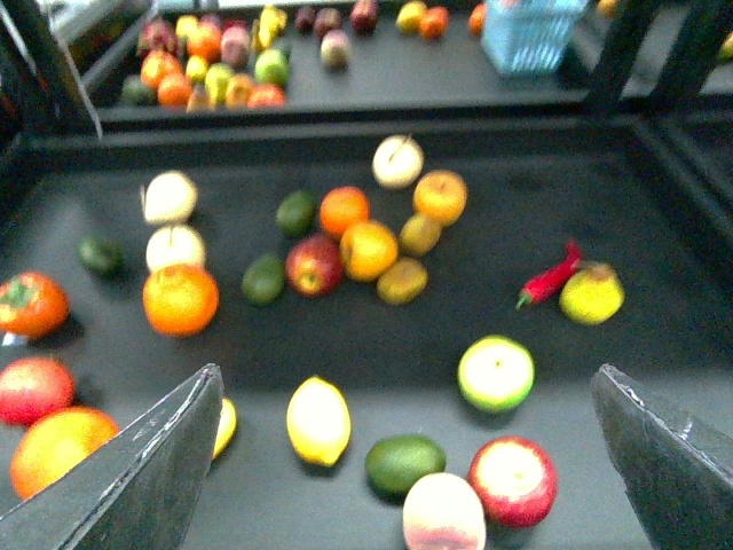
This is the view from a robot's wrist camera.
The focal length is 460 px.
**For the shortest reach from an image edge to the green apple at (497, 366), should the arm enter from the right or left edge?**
Right

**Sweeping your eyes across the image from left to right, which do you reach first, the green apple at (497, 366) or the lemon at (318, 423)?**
The lemon

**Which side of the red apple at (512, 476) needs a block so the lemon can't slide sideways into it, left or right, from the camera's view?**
Left

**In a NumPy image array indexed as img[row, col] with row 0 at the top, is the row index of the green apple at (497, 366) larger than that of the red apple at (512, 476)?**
No

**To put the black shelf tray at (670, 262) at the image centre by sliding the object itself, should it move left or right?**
Left

